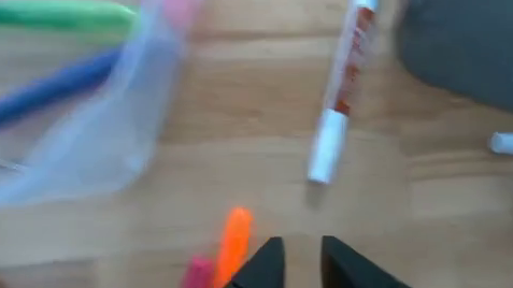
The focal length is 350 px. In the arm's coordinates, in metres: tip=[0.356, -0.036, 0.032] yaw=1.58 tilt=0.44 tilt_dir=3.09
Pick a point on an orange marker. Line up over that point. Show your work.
Orange marker: at (233, 243)
Spot straight below the gripper: (292, 240)
Offset right in the picture ≈ -0.025 m
Offset up in the picture ≈ -0.001 m
Picture right, in the arm's axes = (cos(yaw), sin(yaw)) = (cos(1.58), sin(1.58)) = (-0.009, 1.000)
Picture up, in the arm's axes = (-sin(yaw), cos(yaw)) = (-1.000, -0.009)
Move = offset right × picture right + offset up × picture up = -0.025 × (-0.009, 1.000) + (-0.001) × (-1.000, -0.009) = (0.001, -0.025) m
Goal = tip + move = (0.356, -0.036) + (0.001, -0.025) = (0.357, -0.061) m
Distance to move = √(0.001² + (-0.025)²) = 0.025 m
Lined up before the move (within 0.02 m)? 0.025 ≥ 0.02, so no
